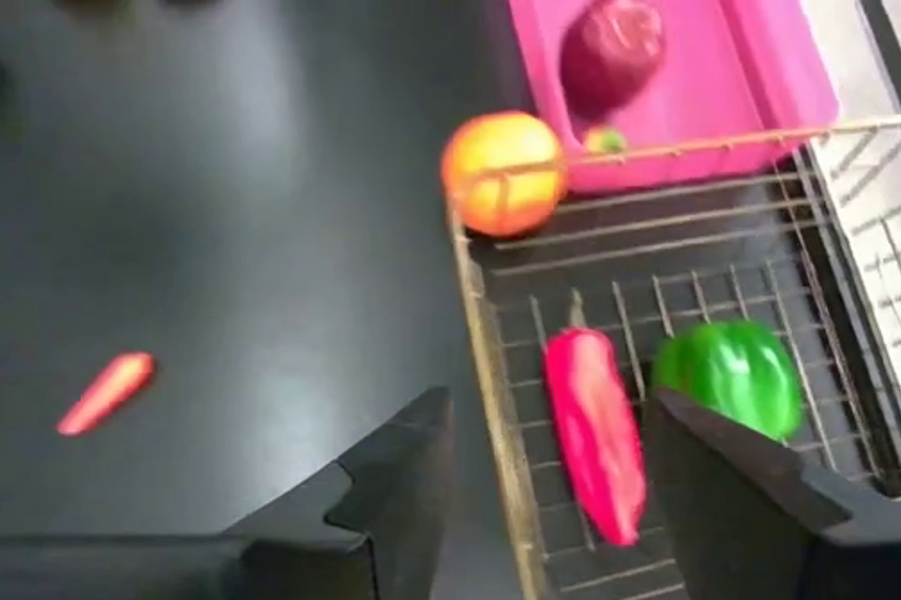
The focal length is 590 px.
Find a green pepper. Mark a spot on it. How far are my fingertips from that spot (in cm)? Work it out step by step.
Where the fingertips would meet: pixel (564, 418), depth ≈ 10.9 cm
Green pepper: pixel (731, 373), depth ≈ 30.9 cm
Forward = object depth - fingertip depth = 30.9 - 10.9 = 20.0 cm
Right of the fingertips ≈ 10.8 cm
Down from the fingertips ≈ 1.1 cm
Distance = sqrt(forward^2 + right^2 + down^2) = sqrt(20.0^2 + 10.8^2 + 1.1^2) = 22.8 cm
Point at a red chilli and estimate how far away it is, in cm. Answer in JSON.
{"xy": [592, 430], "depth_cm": 33.4}
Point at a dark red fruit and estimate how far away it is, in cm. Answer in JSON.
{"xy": [609, 43], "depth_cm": 35.4}
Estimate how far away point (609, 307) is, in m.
0.39
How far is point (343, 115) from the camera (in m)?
0.40
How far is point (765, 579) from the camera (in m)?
0.07
